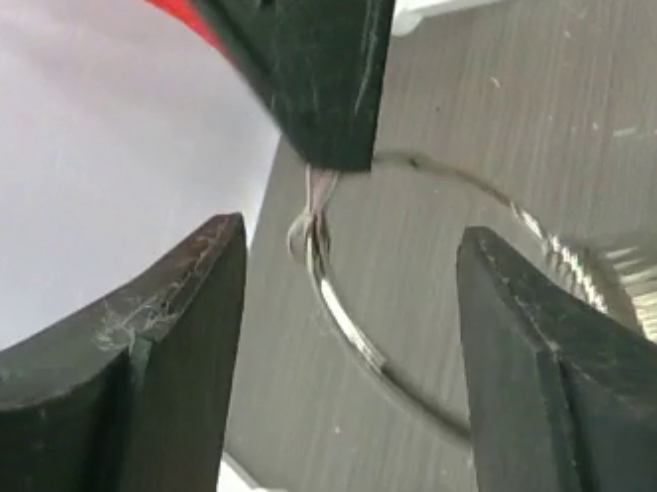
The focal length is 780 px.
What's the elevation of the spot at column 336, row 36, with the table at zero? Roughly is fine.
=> 14 inches.
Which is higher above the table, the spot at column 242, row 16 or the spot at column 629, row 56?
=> The spot at column 242, row 16.
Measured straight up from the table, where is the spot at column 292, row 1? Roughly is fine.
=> 15 inches.
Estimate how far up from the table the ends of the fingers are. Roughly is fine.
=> 14 inches.
